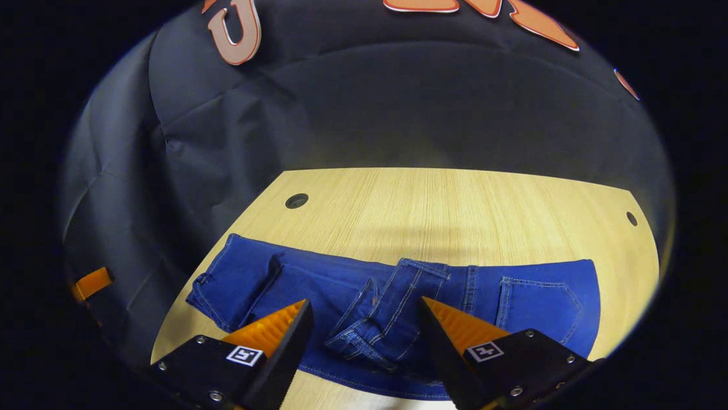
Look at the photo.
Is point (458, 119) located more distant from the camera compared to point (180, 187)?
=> No
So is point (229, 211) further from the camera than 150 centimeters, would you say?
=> No
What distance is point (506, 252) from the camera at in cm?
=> 25.2
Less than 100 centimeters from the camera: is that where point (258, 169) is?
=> Yes
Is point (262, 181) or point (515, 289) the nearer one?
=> point (515, 289)
